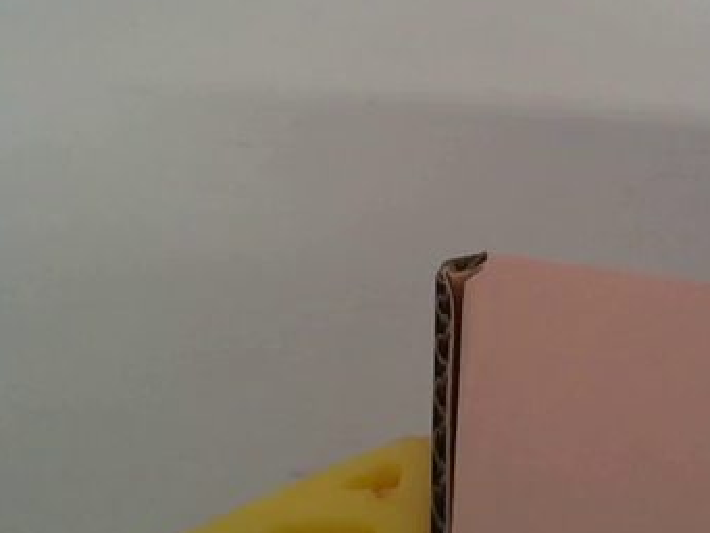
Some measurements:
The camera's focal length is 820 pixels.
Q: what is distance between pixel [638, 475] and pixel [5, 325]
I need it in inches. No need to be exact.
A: 5 in
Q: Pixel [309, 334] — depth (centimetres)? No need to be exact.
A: 16 cm
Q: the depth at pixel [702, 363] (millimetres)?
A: 79 mm
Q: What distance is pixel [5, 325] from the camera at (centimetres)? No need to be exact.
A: 16 cm
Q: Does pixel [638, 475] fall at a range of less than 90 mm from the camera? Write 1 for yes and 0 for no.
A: 1
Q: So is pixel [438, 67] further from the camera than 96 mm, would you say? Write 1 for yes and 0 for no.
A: 1
